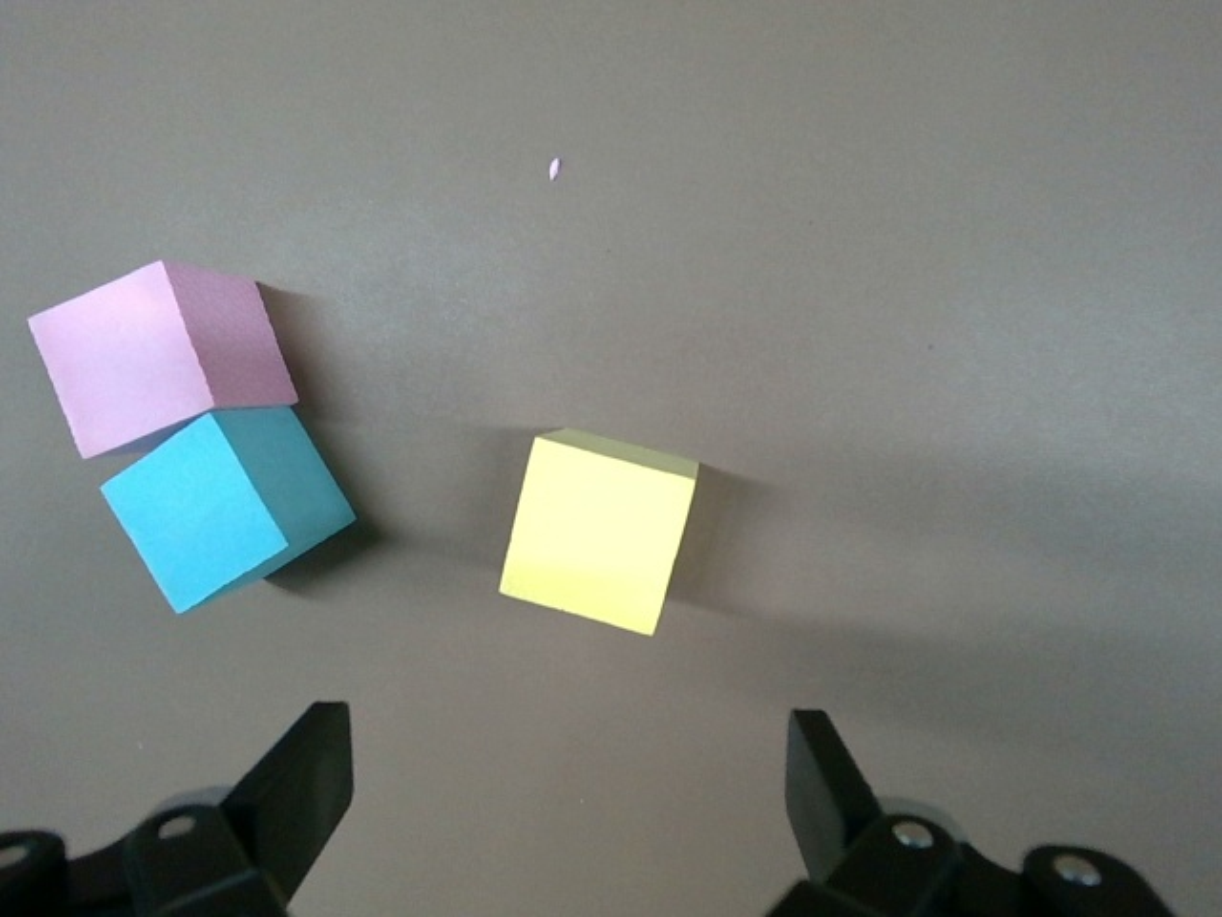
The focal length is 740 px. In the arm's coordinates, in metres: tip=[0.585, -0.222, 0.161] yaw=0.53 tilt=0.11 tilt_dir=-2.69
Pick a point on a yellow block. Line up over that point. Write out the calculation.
Yellow block: pixel (596, 533)
Where the gripper would land: (620, 616)
Offset right in the picture ≈ -0.007 m
Offset up in the picture ≈ 0.031 m
Picture right, in the arm's axes = (cos(yaw), sin(yaw)) = (cos(0.53), sin(0.53)) = (0.863, 0.506)
Picture up, in the arm's axes = (-sin(yaw), cos(yaw)) = (-0.506, 0.863)
Move = offset right · picture right + offset up · picture up = -0.007 · (0.863, 0.506) + 0.031 · (-0.506, 0.863) = (-0.022, 0.023) m
New position = tip + move = (0.585, -0.222) + (-0.022, 0.023) = (0.563, -0.199) m
Length of the move = √((-0.022)² + 0.023²) = 0.032 m
Lined up before moving (within 0.02 m)? 0.032 ≥ 0.02, so no
